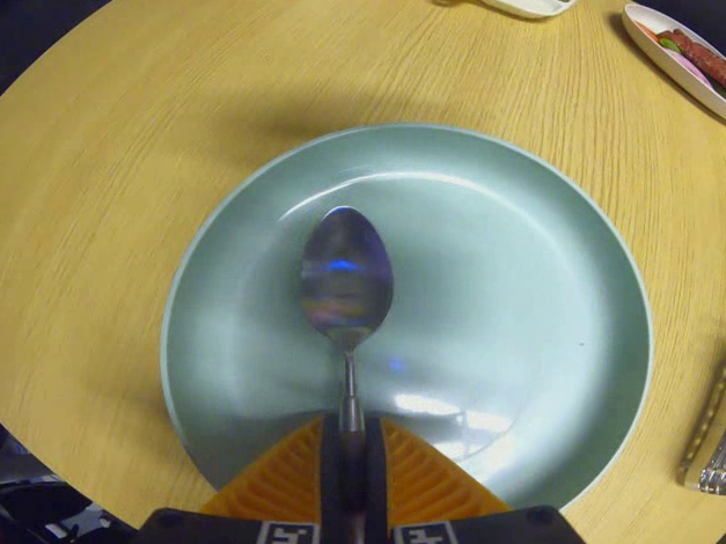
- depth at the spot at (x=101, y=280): 17.4 centimetres
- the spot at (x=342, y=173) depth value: 16.6 centimetres
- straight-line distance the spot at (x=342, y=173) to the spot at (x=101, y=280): 14.7 centimetres
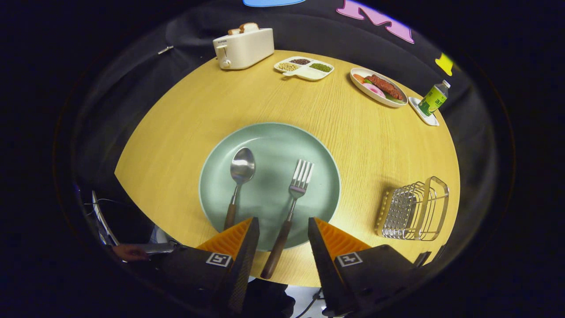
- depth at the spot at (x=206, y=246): 8.0 centimetres
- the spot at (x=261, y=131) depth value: 23.1 centimetres
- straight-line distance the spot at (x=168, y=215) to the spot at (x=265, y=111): 31.2 centimetres
